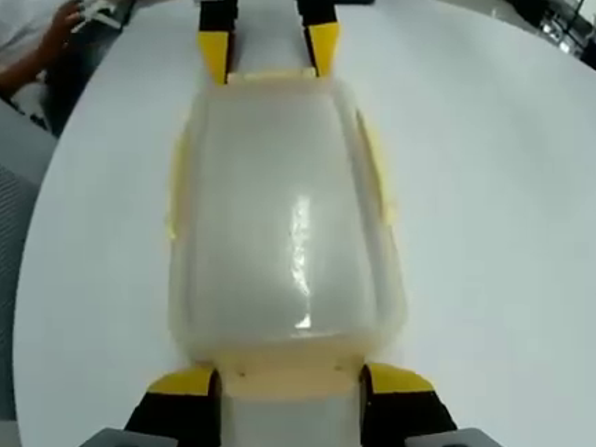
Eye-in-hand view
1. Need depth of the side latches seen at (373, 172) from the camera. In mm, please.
Maybe 165 mm.
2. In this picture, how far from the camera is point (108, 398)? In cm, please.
It's roughly 10.9 cm from the lens.
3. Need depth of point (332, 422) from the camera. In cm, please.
I'd estimate 11.1 cm.
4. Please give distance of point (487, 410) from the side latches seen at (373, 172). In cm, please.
~15.5 cm
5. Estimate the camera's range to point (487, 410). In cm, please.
I'd say 10.9 cm.
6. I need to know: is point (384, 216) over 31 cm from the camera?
no
